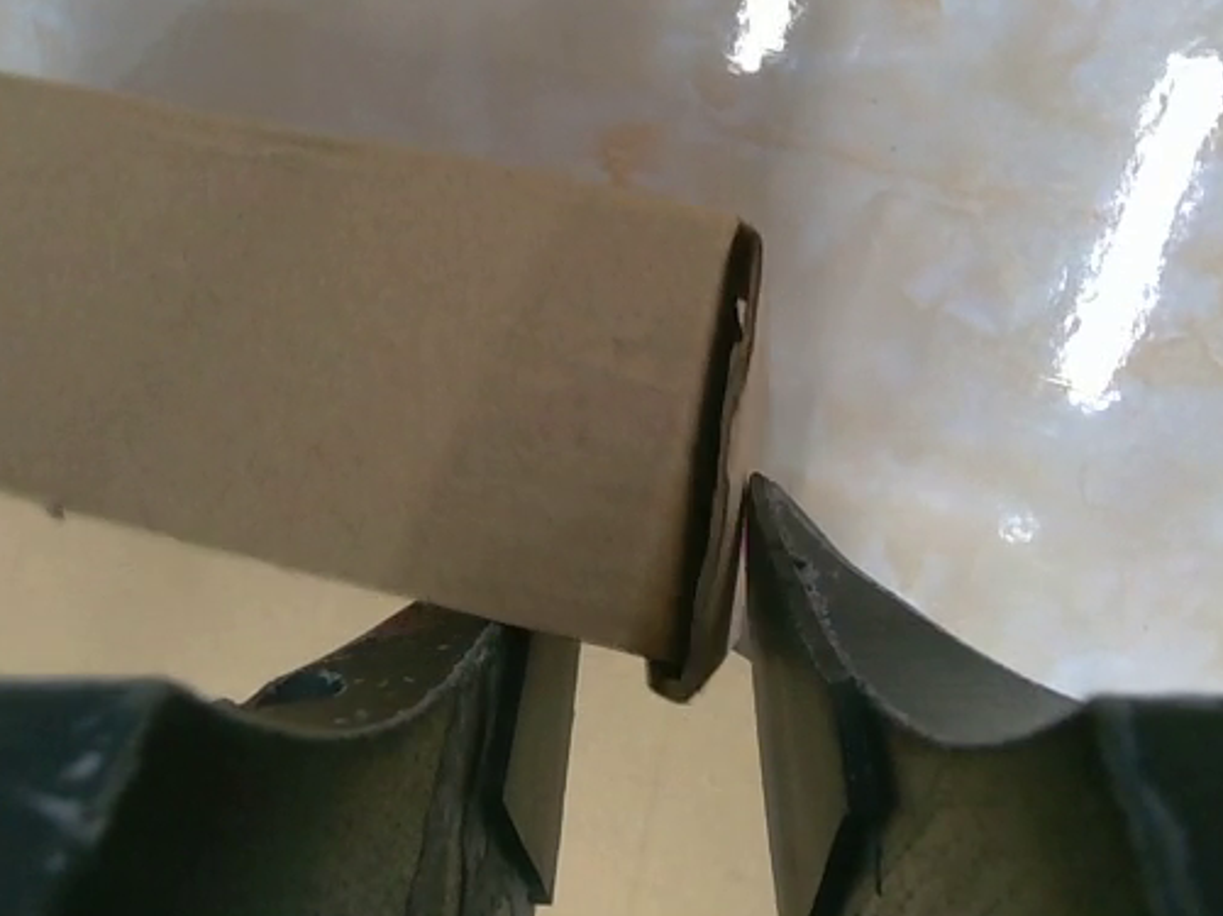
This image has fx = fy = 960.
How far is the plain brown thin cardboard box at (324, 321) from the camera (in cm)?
10.8
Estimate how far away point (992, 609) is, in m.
0.20
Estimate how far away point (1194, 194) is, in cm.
16.5
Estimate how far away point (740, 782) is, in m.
0.23
